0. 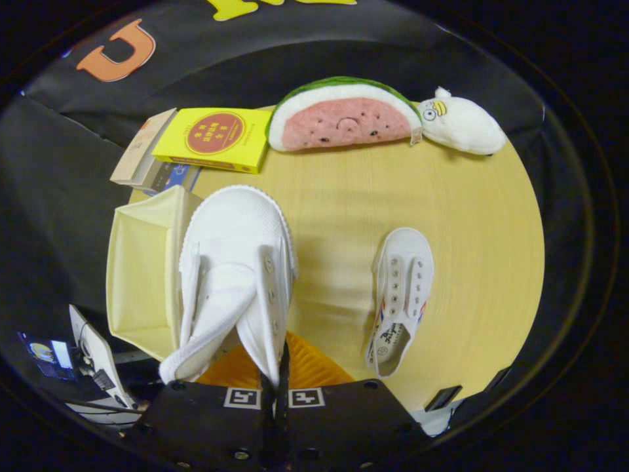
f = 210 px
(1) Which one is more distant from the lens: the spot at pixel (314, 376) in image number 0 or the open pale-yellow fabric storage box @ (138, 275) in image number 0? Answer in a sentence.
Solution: As for the spot at pixel (314, 376) in image number 0 and the open pale-yellow fabric storage box @ (138, 275) in image number 0, the farther away is the open pale-yellow fabric storage box @ (138, 275) in image number 0.
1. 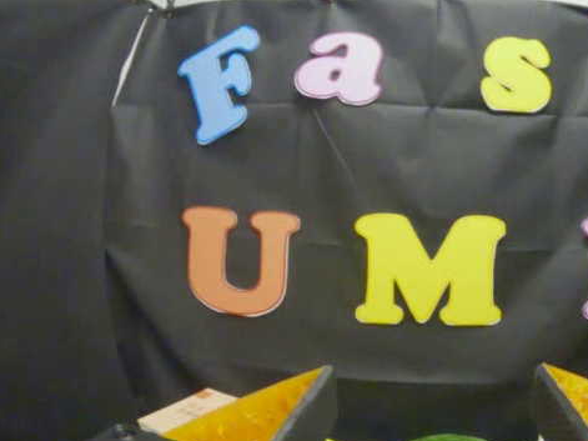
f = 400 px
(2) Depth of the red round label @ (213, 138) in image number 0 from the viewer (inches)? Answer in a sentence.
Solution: In camera coordinates, the red round label @ (213, 138) in image number 0 has a depth of 14.5 inches.
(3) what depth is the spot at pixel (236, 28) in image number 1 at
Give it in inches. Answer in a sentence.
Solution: The range from the camera to the spot at pixel (236, 28) in image number 1 is 44.2 inches.
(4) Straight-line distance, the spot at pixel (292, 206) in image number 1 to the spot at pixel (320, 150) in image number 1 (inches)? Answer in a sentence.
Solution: distance from the spot at pixel (292, 206) in image number 1 to the spot at pixel (320, 150) in image number 1 is roughly 7.0 inches
